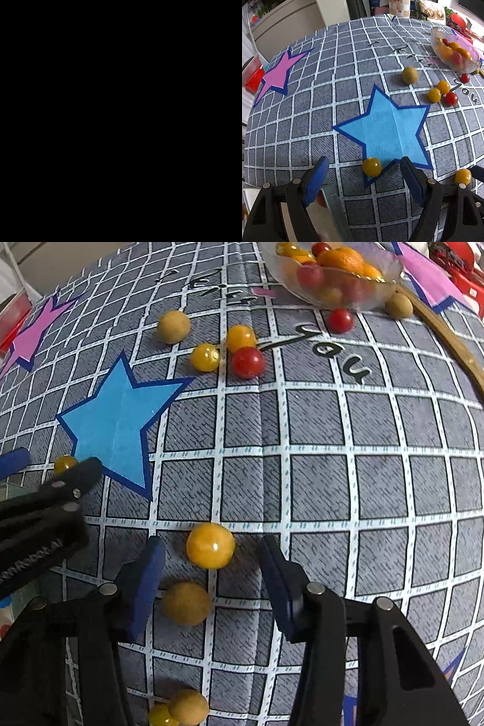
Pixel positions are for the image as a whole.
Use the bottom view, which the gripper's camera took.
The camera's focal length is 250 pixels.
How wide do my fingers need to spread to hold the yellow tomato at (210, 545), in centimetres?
It's about 2.5 cm across.
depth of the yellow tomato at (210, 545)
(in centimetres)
11.5 cm.
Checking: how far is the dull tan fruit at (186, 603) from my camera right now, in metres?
Around 0.111 m.
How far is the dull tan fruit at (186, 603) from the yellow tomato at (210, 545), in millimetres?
They're about 32 mm apart.
